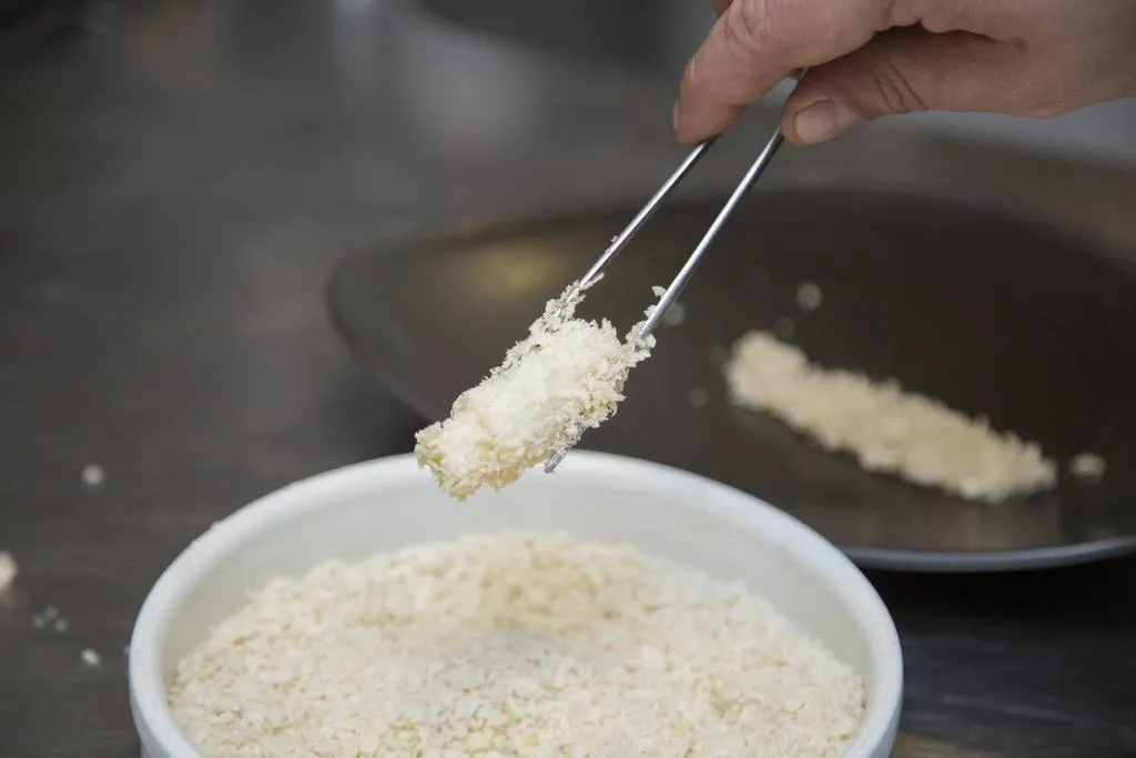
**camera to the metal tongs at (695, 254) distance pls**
Around 41.5cm

